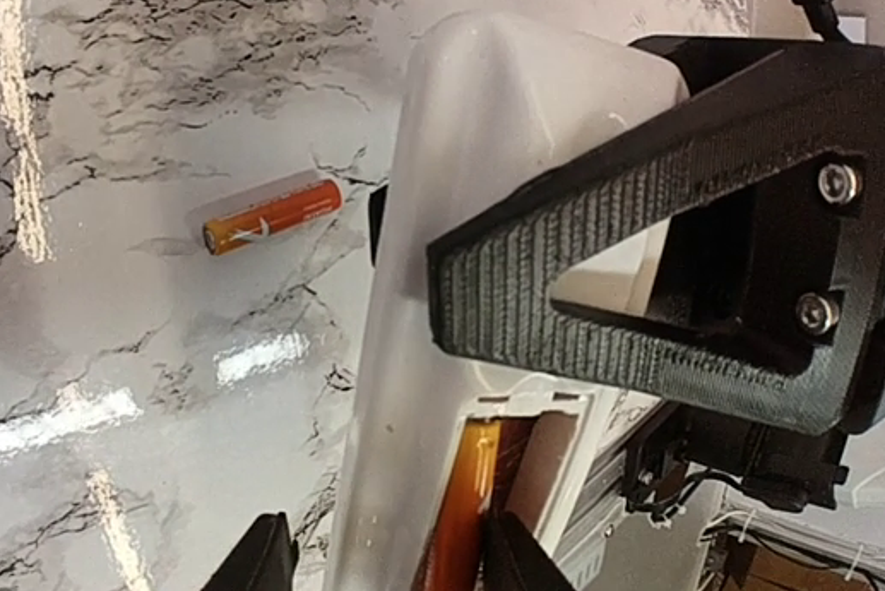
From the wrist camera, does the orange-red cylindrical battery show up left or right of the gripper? Looks like right.
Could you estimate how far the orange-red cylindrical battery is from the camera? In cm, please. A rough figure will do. 9 centimetres from the camera.
